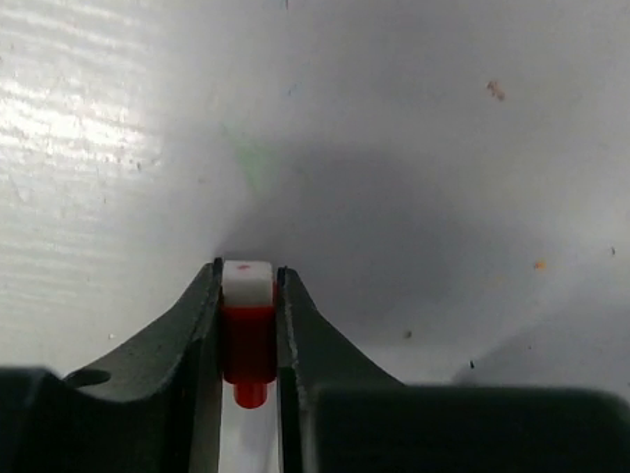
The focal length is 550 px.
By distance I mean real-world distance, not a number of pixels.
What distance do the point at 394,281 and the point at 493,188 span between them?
3.8 cm

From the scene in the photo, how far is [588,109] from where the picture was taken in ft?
0.473

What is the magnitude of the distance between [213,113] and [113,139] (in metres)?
0.026

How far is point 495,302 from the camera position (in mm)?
169

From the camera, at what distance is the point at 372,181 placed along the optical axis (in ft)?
0.477

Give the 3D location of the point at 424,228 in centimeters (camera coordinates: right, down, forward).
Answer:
(3.0, -0.2, 15.4)

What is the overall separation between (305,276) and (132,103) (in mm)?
66

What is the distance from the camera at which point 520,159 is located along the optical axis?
0.486 feet

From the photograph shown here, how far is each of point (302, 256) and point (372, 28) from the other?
63 millimetres

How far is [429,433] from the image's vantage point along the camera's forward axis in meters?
0.033

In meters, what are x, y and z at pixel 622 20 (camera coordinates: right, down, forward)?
(0.075, -0.053, 0.135)

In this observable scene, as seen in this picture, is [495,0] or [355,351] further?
[495,0]

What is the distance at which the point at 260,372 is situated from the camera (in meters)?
0.124

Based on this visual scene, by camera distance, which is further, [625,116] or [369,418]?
[625,116]

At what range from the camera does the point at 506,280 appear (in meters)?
0.166

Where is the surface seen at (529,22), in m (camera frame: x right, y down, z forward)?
(0.051, -0.051, 0.132)

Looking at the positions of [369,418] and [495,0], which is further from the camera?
[495,0]

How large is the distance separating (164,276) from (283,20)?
0.075 metres

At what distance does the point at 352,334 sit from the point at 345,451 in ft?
0.449

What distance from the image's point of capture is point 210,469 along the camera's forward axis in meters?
0.103

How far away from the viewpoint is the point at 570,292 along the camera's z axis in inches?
6.74

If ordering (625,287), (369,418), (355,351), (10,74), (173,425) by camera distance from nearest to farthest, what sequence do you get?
(369,418) → (173,425) → (355,351) → (10,74) → (625,287)

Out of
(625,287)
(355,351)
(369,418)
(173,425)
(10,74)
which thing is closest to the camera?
(369,418)
